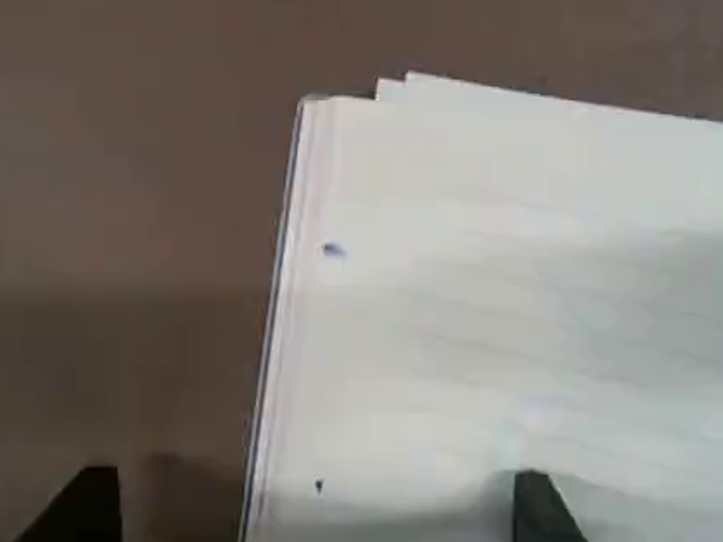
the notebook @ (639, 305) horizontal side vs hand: Right
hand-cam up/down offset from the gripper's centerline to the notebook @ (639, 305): Up 0.043 meters
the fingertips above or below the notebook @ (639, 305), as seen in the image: Below
